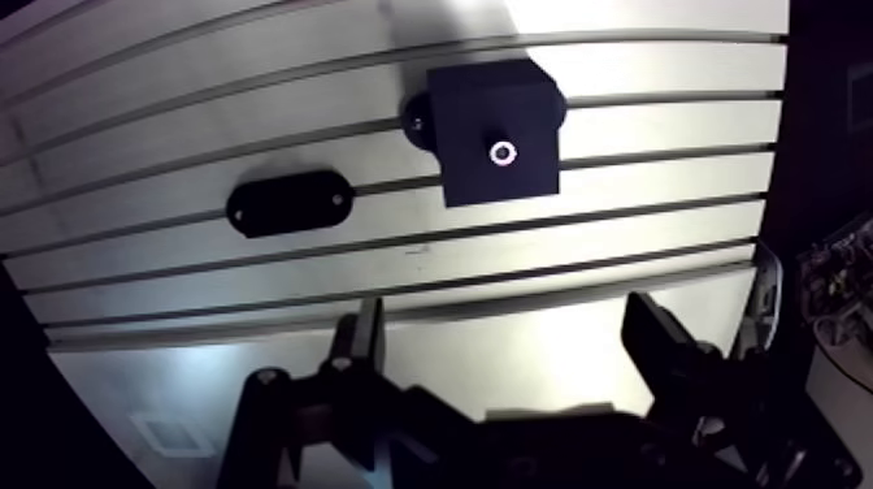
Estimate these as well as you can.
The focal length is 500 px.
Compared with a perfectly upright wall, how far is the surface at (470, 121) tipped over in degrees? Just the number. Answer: 89
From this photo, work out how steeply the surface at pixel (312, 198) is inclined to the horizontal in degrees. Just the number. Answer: 27
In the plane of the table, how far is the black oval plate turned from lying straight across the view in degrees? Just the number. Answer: 4
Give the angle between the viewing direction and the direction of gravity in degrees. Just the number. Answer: 33
